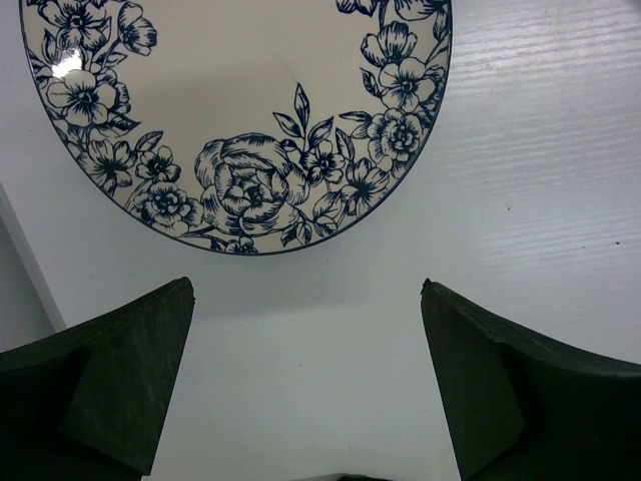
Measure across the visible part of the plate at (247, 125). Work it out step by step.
Physical size ≈ 20.6 cm
Edge pixels: (54, 127), (432, 127)
Apparent size = 432 − 54 = 378 px
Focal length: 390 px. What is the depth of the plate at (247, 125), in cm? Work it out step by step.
Depth = focal length × physical size ÷ apparent size = 390 × 20.6 ÷ 378 = 21.3 cm
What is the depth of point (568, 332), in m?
0.267
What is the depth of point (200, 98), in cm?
22.3
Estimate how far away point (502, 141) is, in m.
0.226
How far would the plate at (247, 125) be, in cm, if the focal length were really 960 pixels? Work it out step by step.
Depth = focal length × physical size ÷ apparent size = 960 × 20.6 ÷ 378 = 52.3 cm
